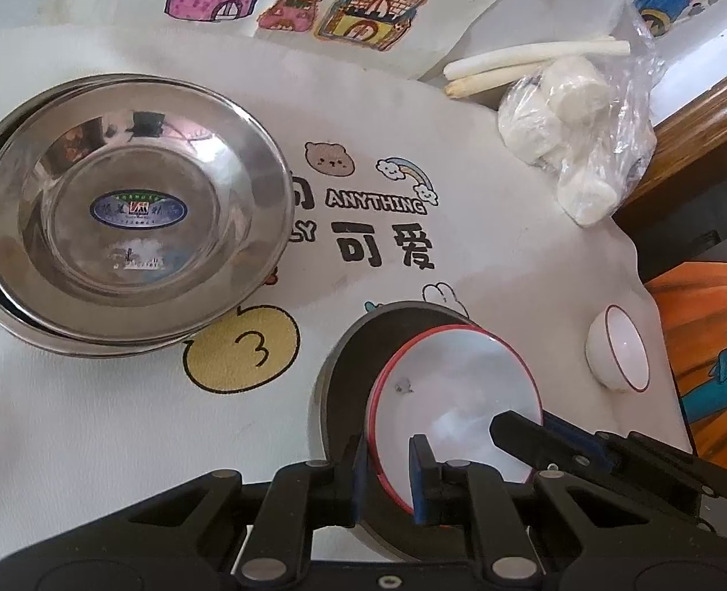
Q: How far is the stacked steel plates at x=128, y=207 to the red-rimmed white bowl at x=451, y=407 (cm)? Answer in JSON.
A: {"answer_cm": 18.7}
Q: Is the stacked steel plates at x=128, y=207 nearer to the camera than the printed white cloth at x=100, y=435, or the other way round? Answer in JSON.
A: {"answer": "printed white cloth"}
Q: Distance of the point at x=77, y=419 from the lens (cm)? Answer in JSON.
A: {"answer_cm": 14.4}
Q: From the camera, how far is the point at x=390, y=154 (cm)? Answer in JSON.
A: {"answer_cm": 33.4}
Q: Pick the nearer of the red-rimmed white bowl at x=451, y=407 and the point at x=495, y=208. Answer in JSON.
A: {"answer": "red-rimmed white bowl at x=451, y=407"}
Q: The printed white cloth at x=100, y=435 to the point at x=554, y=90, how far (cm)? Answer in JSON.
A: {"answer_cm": 48.4}
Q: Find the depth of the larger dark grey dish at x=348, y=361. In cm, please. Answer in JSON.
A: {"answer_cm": 17.3}
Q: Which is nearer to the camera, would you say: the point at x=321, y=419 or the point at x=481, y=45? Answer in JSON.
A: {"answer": "point at x=321, y=419"}
